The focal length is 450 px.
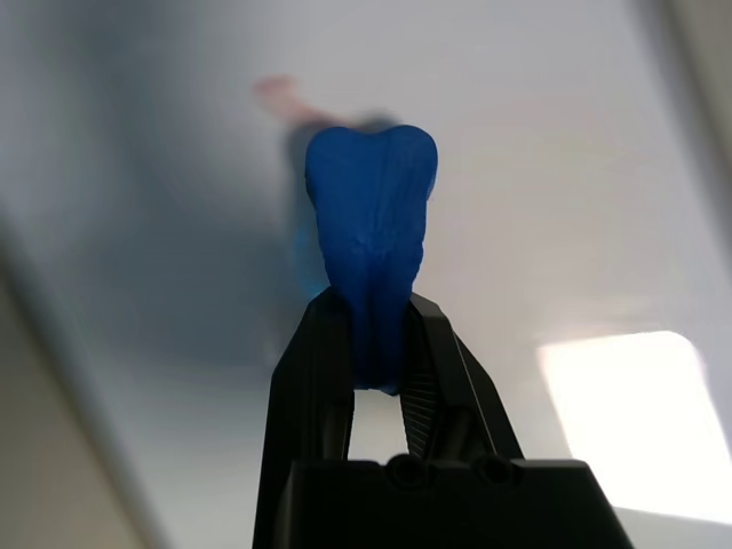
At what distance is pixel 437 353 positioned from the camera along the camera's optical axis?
0.318ft

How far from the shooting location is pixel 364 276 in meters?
0.12

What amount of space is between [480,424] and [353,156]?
0.08 m

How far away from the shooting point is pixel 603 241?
16.0 cm

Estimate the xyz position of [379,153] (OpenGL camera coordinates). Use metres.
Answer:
(0.006, 0.034, -0.129)

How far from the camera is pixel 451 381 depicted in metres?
0.09

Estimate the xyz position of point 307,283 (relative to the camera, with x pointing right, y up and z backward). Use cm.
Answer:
(-1.8, -0.3, -15.6)

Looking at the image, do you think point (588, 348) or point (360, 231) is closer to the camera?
point (360, 231)

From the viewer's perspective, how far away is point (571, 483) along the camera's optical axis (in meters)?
0.06

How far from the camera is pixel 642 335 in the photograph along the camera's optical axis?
170mm

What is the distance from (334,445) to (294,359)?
0.02 metres

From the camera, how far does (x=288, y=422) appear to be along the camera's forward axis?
0.08m

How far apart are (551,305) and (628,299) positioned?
3.0 centimetres

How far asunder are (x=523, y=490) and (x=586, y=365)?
12.8 cm

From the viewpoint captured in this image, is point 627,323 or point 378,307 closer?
point 378,307

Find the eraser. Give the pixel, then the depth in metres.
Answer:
(372,230), 0.122 metres

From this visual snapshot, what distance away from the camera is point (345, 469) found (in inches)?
2.48
